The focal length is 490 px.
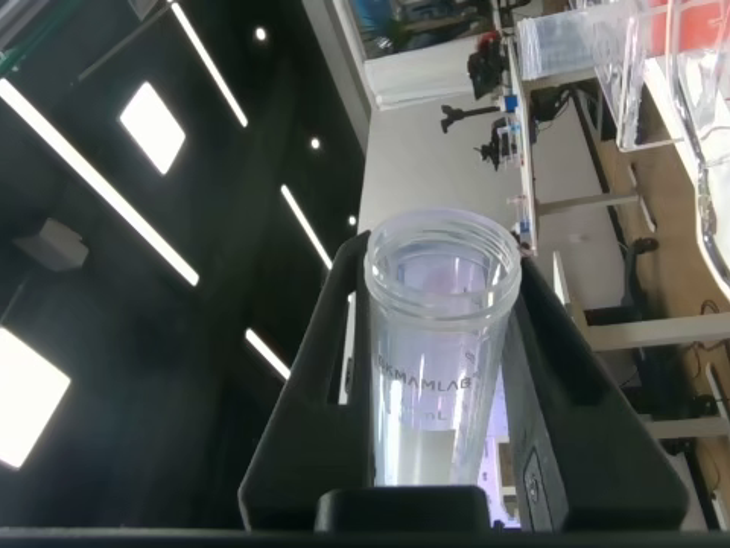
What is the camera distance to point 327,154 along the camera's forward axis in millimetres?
6712

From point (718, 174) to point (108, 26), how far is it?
4841mm

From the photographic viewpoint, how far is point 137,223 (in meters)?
4.280

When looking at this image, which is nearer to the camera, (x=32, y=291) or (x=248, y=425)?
(x=32, y=291)

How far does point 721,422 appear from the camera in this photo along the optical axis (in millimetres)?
2095

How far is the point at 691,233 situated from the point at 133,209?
13.410 ft

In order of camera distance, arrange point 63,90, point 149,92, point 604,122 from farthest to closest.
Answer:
1. point 149,92
2. point 63,90
3. point 604,122

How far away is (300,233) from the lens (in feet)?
20.344

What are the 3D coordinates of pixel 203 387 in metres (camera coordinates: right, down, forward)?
(-1.568, 1.102, 4.858)

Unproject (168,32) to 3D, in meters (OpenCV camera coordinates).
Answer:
(-1.811, -2.225, 4.593)

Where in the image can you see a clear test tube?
(435, 358)

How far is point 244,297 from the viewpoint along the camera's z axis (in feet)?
17.653

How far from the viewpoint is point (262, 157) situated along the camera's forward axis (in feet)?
18.605

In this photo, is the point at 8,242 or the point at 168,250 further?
the point at 168,250

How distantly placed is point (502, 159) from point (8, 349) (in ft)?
11.577

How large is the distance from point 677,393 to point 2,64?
4.287 metres

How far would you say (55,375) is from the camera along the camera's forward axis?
362.9 cm

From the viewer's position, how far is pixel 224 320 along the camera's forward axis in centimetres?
511.7
